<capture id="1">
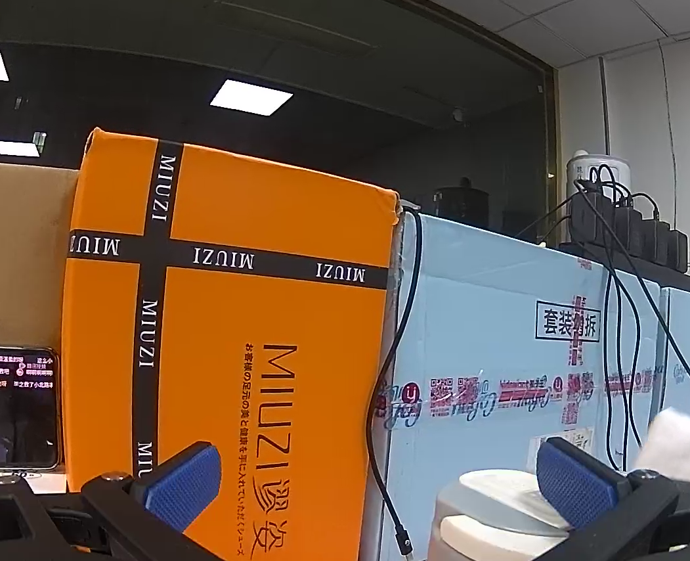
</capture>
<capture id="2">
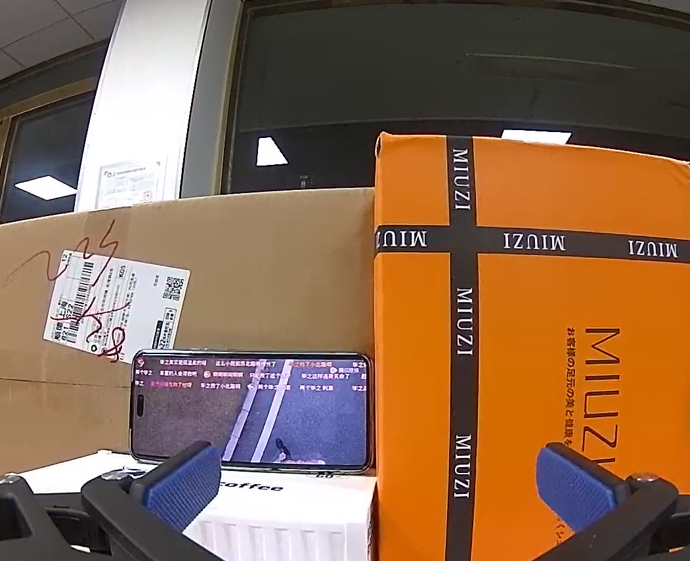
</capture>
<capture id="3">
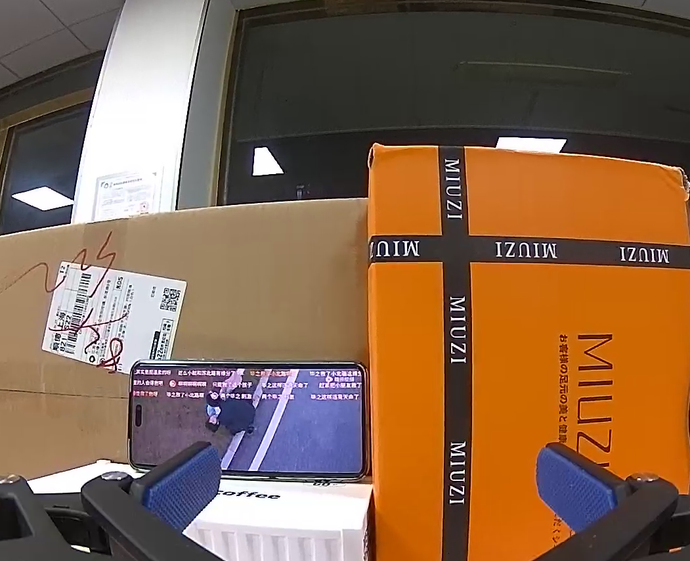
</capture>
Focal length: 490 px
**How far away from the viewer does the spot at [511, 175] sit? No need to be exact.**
~0.27 m

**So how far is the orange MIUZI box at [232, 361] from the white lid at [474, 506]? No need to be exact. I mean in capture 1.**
~0.19 m

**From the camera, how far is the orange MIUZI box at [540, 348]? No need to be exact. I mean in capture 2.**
~0.26 m

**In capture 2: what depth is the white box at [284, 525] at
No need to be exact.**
~0.21 m

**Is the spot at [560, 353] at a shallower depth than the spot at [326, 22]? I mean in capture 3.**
yep

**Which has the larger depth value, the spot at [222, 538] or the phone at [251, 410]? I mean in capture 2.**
the phone at [251, 410]

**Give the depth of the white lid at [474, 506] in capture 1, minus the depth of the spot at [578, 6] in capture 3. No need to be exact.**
-2.01 m

